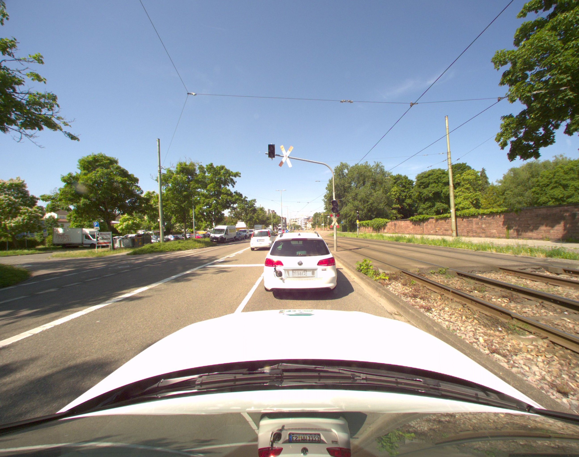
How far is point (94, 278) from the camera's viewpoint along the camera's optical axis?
7.80 metres

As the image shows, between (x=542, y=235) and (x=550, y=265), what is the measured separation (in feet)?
31.1

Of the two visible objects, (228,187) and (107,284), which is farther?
(228,187)

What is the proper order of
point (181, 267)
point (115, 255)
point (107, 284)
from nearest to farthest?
point (107, 284) < point (181, 267) < point (115, 255)

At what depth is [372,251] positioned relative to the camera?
12.0m

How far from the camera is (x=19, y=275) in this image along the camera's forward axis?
28.2 feet

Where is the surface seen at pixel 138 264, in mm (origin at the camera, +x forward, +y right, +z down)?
(11123, -7952, 1908)

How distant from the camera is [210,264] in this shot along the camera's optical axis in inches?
385

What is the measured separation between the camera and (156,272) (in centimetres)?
839

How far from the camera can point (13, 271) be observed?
28.3ft

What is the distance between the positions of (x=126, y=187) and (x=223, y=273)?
2010 centimetres

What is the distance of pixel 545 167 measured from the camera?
55.8 meters

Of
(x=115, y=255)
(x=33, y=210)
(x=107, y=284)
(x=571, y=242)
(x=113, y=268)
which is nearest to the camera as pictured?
(x=107, y=284)

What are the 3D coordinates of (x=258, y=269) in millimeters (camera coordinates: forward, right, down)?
(8262, -1343, 1577)

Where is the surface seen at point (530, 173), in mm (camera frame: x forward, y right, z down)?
(58708, 64241, -14494)

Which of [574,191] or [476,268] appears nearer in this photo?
[476,268]

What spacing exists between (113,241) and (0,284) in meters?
18.4

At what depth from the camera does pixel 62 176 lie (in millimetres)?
19758

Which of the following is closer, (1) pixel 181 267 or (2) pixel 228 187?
(1) pixel 181 267

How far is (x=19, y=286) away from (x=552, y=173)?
270 ft

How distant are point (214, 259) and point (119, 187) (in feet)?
56.1

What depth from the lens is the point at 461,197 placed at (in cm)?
6847

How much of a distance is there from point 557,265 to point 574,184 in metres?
63.0
